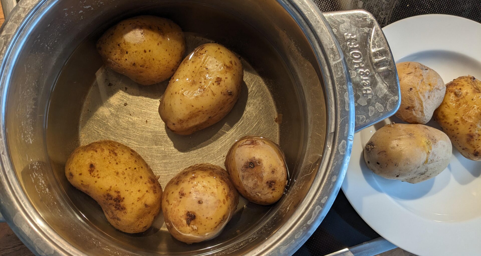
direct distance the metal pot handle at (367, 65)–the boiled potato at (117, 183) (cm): 20
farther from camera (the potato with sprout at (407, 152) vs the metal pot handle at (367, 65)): potato with sprout
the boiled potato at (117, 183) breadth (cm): 5
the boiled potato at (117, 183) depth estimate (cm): 26
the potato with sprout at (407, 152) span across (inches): 2
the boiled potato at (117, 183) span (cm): 8
